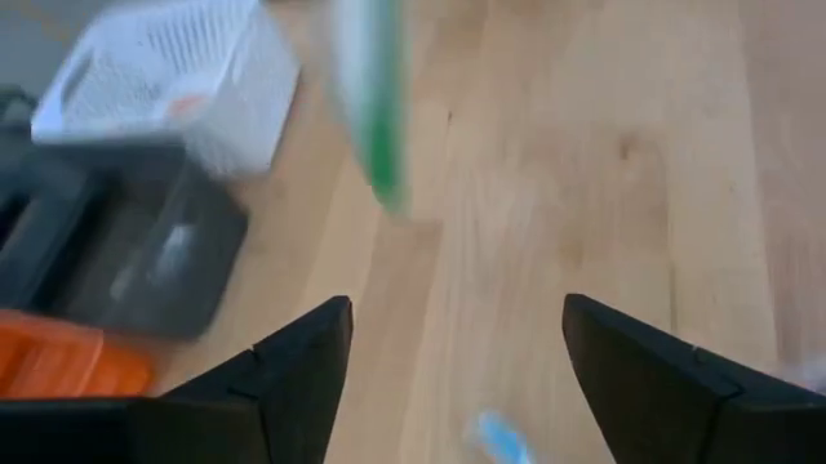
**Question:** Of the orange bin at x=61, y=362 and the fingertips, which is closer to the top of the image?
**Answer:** the fingertips

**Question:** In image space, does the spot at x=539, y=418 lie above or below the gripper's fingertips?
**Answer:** below

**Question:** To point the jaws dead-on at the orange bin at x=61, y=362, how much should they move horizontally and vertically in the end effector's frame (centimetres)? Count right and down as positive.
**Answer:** [-30.1, 15.7]

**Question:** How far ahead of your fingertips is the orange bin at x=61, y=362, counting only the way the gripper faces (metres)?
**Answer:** 0.184

